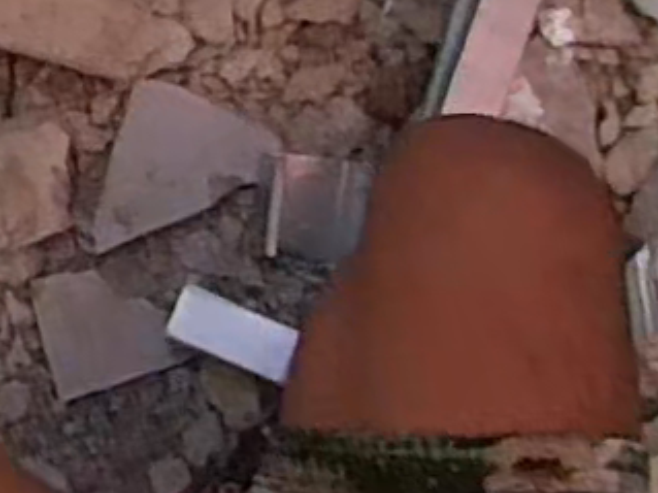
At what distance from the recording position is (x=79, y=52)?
0.701m

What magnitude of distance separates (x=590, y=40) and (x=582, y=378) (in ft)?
1.292

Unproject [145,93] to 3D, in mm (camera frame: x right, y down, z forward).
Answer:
(-117, -97, 740)

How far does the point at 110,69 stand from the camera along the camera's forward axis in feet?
2.337

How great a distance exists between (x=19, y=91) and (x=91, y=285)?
5.29 inches

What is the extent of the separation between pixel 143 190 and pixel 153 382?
12.8cm

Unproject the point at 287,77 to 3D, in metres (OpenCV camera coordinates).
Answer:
(-0.028, -0.111, 0.777)

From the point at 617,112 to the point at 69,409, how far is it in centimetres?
40.6

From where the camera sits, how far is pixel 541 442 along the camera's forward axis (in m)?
0.456

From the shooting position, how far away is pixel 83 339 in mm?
760

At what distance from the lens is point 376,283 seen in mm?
480

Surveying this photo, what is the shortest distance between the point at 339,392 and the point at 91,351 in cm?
32.3

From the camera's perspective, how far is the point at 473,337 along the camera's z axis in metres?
0.454

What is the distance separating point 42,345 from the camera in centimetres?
74.7

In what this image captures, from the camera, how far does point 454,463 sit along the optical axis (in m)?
0.454

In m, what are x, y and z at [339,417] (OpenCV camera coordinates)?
(0.003, 0.068, 0.477)

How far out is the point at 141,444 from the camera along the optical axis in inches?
30.28

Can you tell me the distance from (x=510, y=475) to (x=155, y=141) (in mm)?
373
